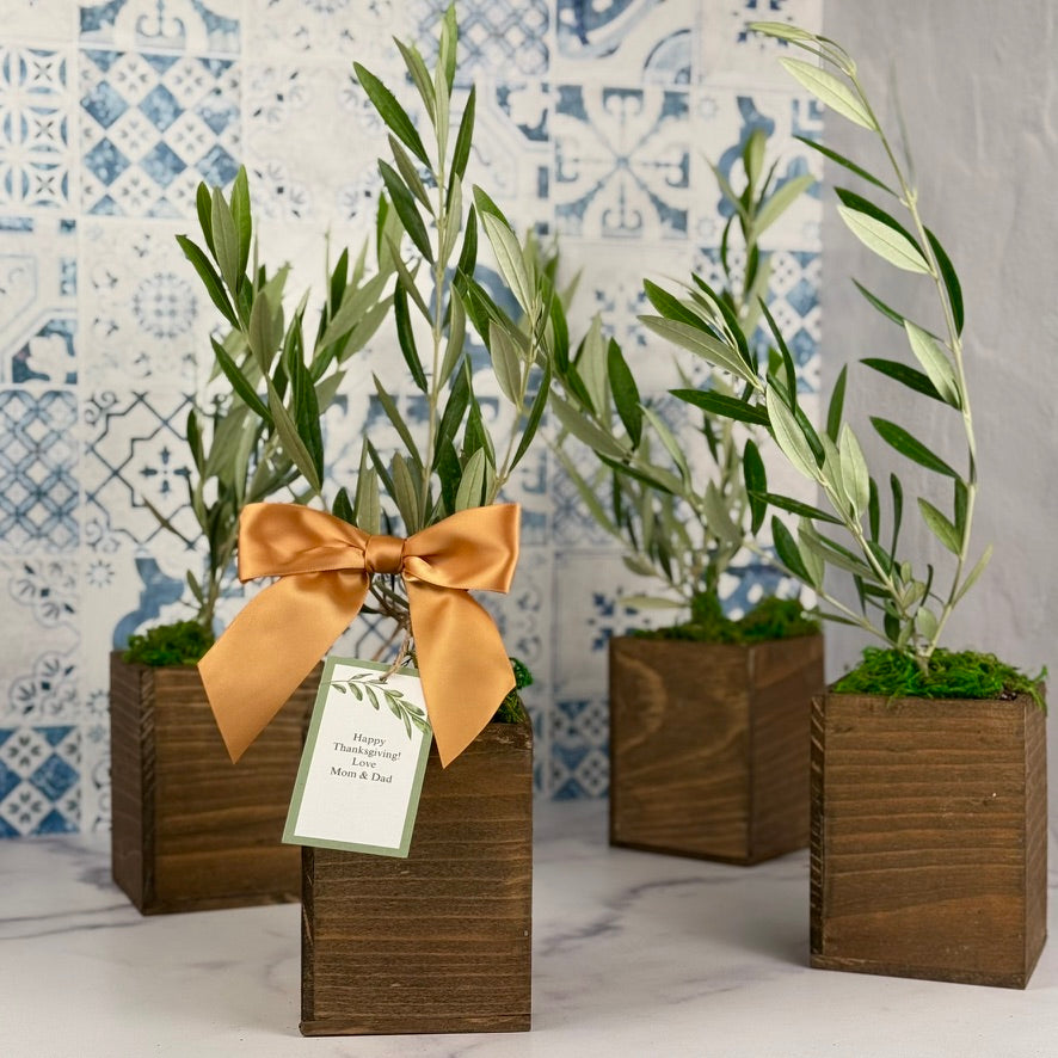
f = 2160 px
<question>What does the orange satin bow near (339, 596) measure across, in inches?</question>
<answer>about 5.4 inches</answer>
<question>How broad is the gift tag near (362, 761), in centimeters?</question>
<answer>about 5.1 centimeters</answer>
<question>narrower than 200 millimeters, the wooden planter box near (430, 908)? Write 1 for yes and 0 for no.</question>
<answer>1</answer>
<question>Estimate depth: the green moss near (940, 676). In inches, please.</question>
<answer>about 40.1 inches</answer>
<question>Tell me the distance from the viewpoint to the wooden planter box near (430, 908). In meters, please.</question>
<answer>about 0.932 meters</answer>
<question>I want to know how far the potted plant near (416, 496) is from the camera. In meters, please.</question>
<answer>about 0.961 meters</answer>
